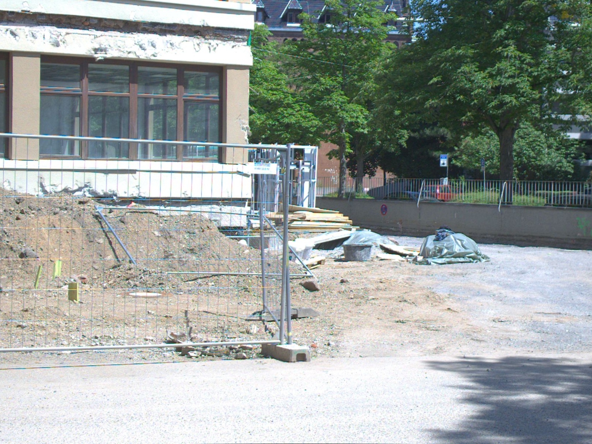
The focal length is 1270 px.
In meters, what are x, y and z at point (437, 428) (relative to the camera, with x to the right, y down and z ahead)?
(0.97, 1.40, 8.67)

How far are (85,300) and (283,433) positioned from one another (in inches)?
327

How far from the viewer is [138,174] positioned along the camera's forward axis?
105 feet

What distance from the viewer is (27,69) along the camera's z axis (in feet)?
99.8

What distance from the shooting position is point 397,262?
2702 cm

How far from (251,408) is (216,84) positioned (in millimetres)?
24618

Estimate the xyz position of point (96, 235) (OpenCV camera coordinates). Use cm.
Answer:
(-320, 22, 2029)

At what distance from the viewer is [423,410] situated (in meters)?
9.32

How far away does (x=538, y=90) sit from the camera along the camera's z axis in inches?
1615

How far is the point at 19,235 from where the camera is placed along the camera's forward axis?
19.8 meters

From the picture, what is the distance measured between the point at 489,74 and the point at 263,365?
3091cm

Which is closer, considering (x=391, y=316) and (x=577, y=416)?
(x=577, y=416)

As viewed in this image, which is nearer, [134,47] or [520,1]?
[134,47]

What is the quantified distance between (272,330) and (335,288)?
231 inches

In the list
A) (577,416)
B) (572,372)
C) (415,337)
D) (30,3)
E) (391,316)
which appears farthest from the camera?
(30,3)

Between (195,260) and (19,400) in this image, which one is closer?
(19,400)

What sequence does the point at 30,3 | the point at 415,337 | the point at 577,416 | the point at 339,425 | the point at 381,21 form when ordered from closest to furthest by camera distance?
the point at 339,425
the point at 577,416
the point at 415,337
the point at 30,3
the point at 381,21

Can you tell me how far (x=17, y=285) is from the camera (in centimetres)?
1876

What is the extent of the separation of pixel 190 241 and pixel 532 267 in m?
8.90

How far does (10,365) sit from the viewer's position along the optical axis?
1114cm

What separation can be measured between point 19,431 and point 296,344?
4221mm

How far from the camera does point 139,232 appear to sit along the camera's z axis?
2081cm

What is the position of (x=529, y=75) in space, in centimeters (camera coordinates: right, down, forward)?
(835, -522, 4536)
